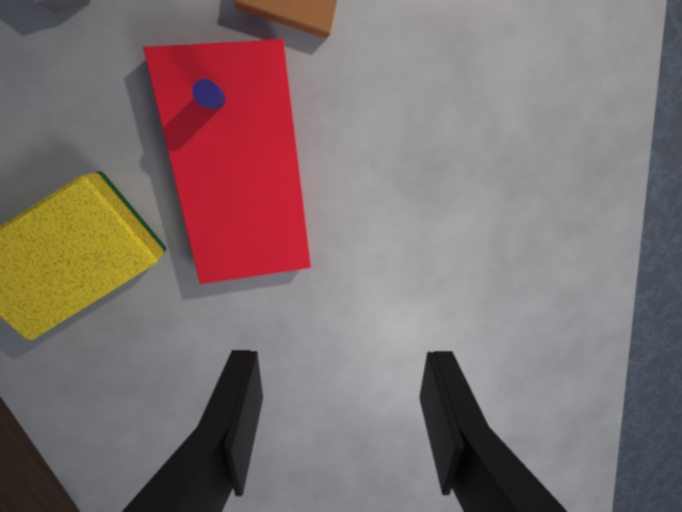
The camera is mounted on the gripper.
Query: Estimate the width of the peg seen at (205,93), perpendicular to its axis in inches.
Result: approx. 0.5 inches
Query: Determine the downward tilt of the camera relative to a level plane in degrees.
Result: approx. 68°
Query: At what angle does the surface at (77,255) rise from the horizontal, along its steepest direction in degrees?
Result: approx. 0°
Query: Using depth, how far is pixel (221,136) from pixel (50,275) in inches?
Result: approx. 4.8 inches
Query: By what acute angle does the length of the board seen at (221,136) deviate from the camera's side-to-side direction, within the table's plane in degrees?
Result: approx. 85°
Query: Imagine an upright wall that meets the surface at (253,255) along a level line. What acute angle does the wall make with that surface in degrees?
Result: approx. 90°
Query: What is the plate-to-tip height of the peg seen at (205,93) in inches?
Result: approx. 1.0 inches
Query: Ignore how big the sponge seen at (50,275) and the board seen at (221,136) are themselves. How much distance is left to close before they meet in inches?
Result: approx. 0.7 inches
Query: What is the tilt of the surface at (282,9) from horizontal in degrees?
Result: approx. 1°
